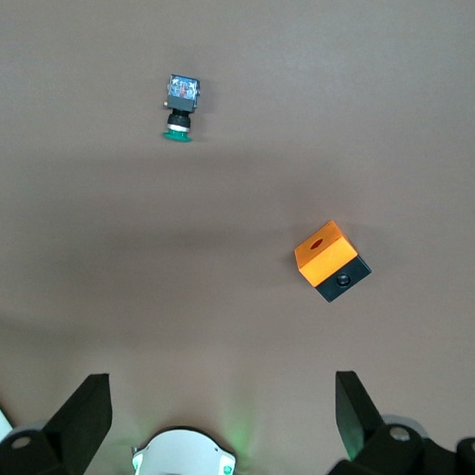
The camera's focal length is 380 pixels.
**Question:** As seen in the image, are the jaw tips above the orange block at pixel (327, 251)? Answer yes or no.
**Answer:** No.

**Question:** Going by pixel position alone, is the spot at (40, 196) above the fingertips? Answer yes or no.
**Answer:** Yes.

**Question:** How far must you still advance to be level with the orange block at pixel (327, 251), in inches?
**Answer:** About 12.9 inches.

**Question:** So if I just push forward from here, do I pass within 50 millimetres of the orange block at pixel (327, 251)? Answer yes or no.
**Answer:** No.

